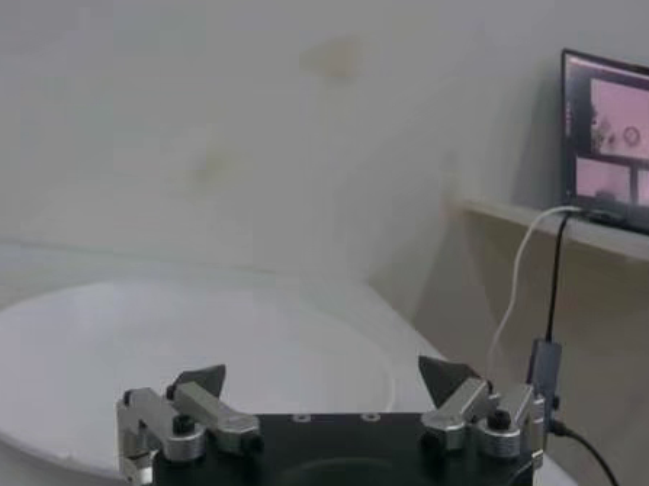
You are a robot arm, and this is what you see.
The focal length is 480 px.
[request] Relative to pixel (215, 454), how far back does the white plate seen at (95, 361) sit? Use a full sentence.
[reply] The white plate seen at (95, 361) is more remote from the camera than pixel (215, 454) by 8.6 inches.
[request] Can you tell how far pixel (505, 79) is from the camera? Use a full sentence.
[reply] Pixel (505, 79) sits 30.1 inches from the camera.
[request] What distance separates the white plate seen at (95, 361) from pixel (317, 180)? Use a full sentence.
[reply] Measured point to point, the white plate seen at (95, 361) and pixel (317, 180) are 17.3 inches apart.
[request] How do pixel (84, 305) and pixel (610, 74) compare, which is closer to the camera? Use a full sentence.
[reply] Of pixel (84, 305) and pixel (610, 74), nearest the camera position is pixel (84, 305).
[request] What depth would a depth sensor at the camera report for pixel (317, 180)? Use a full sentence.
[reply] Looking through the camera, pixel (317, 180) is about 28.4 inches away.
